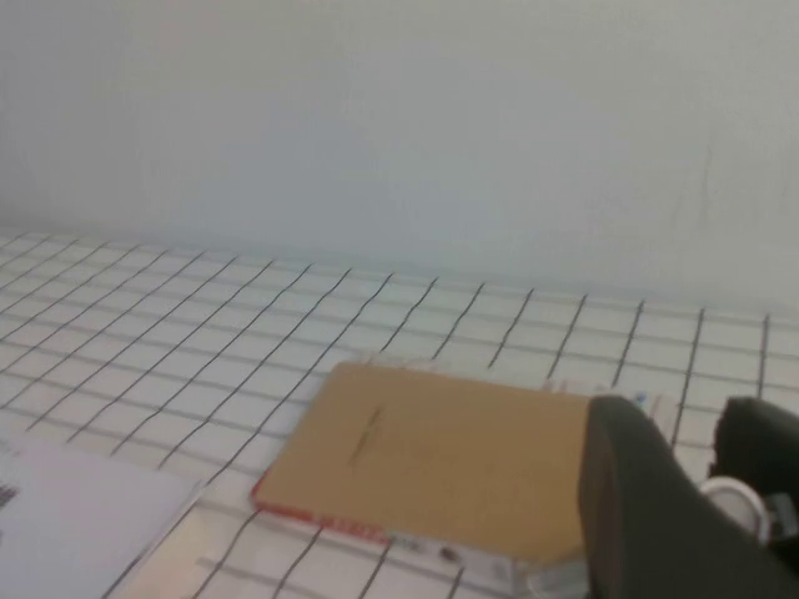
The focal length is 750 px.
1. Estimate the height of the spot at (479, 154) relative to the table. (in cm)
13.0 centimetres.
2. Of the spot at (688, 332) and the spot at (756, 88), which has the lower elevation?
The spot at (688, 332).
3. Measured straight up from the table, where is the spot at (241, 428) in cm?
0.0 centimetres.
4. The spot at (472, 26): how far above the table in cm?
23.7 centimetres.
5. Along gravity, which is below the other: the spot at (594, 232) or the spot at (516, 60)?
The spot at (594, 232).
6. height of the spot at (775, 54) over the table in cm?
20.9 centimetres.
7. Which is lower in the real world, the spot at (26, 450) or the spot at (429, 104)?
The spot at (26, 450).
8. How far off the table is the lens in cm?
36.1 centimetres.
